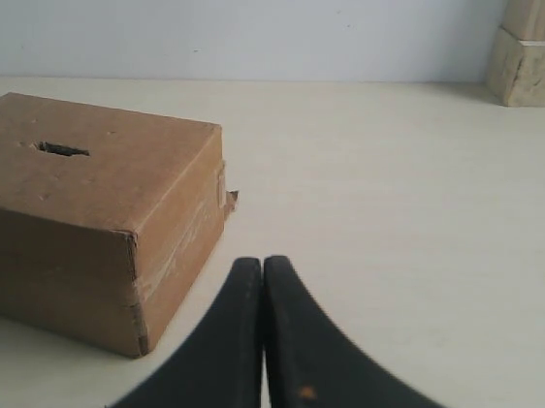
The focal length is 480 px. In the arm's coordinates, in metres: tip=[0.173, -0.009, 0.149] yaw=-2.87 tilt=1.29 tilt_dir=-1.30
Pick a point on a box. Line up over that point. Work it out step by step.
Box: pixel (81, 212)
Spot straight below the gripper: below the image
Error right in the image ≈ -0.093 m
Error up in the image ≈ 0.119 m
Image right, in the arm's axes = (cos(yaw), sin(yaw)) = (cos(-2.87), sin(-2.87)) = (-0.963, -0.268)
Image up, in the arm's axes = (-sin(yaw), cos(yaw)) = (0.268, -0.963)
Move = error right × image right + error up × image up = -0.093 × (-0.963, -0.268) + 0.119 × (0.268, -0.963) = (0.121, -0.090) m
Target = tip + move = (0.173, -0.009) + (0.121, -0.090) = (0.294, -0.099) m
Distance to move = √(0.121² + (-0.090)²) = 0.151 m
Lined up to begin with (within 0.02 m)? 0.151 ≥ 0.02, so no
